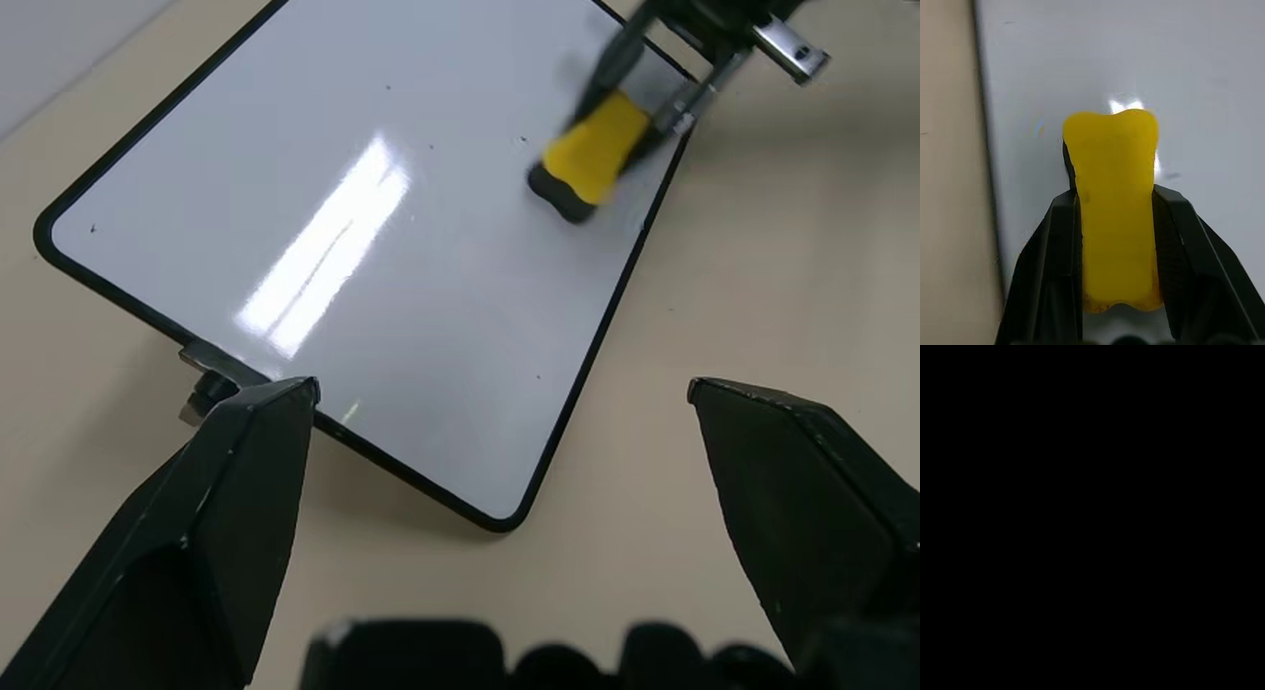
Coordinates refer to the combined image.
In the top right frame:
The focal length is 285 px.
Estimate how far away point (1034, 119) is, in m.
0.116
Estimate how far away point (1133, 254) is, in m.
0.084
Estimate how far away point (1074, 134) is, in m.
0.096
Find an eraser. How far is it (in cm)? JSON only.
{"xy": [1112, 143], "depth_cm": 9.4}
